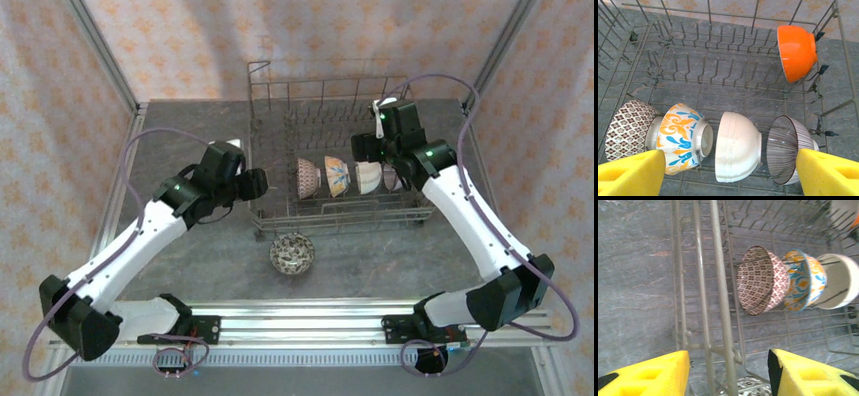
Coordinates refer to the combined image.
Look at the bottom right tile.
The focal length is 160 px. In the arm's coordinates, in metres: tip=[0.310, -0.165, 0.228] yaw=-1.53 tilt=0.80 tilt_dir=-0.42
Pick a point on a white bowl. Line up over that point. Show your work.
White bowl: pixel (838, 281)
Where the gripper would land: (680, 345)
Error right in the picture: about 0.281 m
Error up in the picture: about 0.117 m
Picture right, in the arm's axes = (cos(yaw), sin(yaw)) = (cos(-1.53), sin(-1.53)) = (0.041, -0.999)
Picture up, in the arm's axes = (-sin(yaw), cos(yaw)) = (0.999, 0.041)
Move = error right * picture right + error up * picture up = 0.281 * (0.041, -0.999) + 0.117 * (0.999, 0.041) = (0.128, -0.276) m
New position = tip + move = (0.310, -0.165) + (0.128, -0.276) = (0.438, -0.441) m
Length of the move = sqrt(0.128^2 + (-0.276)^2) = 0.304 m
Lined up before moving (within 0.02 m)? 0.304 >= 0.02, so no
